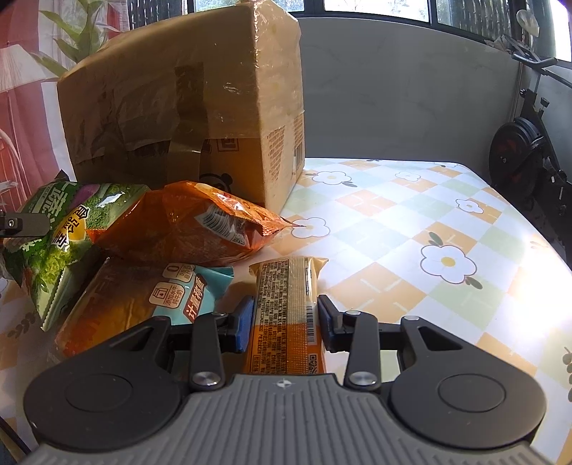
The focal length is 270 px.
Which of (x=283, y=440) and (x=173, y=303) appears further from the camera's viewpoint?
(x=173, y=303)

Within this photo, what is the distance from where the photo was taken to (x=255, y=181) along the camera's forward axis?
0.229 metres

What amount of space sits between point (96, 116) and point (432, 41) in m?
1.602

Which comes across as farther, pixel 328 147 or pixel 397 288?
pixel 328 147

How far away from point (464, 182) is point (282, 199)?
304mm

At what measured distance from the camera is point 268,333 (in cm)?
11.0

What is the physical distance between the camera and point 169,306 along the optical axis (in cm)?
12.6

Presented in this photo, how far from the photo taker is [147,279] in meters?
0.144

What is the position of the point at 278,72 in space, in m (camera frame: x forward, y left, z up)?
(0.220, 0.006, 0.156)

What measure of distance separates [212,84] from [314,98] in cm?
129.2

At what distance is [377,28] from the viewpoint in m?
1.023

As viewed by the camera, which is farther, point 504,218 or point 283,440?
point 504,218

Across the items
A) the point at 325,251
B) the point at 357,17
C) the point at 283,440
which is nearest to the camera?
the point at 283,440

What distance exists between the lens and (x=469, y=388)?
0.044 meters

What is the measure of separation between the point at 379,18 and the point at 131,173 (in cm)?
156.7

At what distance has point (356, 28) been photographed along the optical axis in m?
1.042

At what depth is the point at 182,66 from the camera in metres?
0.177

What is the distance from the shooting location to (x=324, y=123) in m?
1.372

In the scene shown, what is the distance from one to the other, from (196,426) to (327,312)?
0.077m

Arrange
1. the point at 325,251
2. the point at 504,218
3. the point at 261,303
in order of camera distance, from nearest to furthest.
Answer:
the point at 261,303 → the point at 325,251 → the point at 504,218

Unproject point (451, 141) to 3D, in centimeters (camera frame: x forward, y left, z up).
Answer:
(131.7, -101.1, 57.9)

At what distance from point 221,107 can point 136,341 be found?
185mm

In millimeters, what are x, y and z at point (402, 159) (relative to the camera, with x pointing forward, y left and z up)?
(1437, -703, 465)
